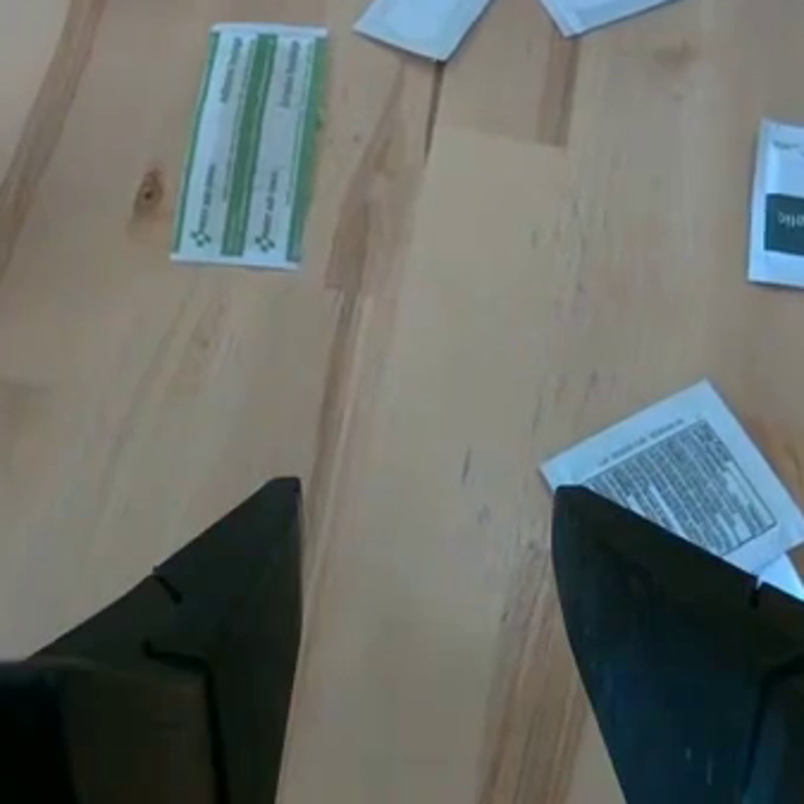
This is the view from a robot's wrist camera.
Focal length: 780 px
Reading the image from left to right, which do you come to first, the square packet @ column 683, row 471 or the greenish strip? the greenish strip
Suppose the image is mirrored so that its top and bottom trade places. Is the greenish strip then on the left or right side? left
